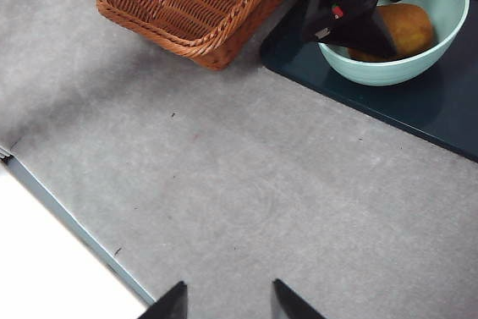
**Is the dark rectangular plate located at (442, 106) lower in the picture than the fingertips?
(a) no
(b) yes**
(a) no

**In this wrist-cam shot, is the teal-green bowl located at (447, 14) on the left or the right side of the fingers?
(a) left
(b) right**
(b) right

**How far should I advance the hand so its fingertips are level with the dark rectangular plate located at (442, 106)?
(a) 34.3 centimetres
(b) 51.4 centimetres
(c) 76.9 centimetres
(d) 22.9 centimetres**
(d) 22.9 centimetres

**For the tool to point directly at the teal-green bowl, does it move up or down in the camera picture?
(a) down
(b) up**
(b) up

